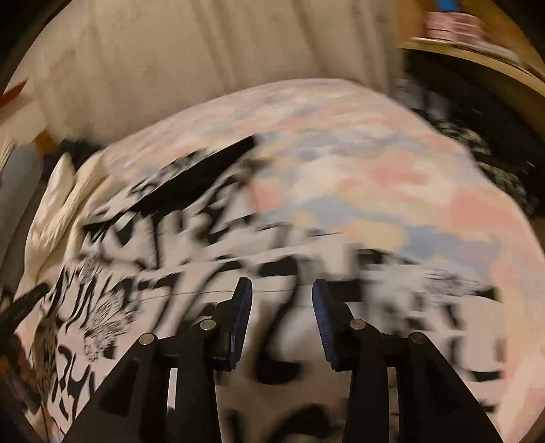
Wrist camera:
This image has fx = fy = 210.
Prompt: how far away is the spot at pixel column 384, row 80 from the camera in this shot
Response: 81.6 centimetres

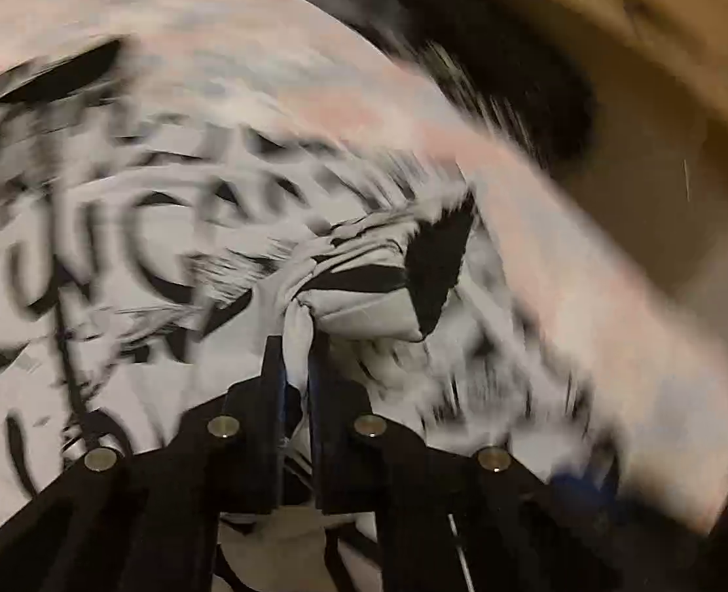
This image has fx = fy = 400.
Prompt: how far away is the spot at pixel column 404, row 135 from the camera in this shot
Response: 41.5 centimetres

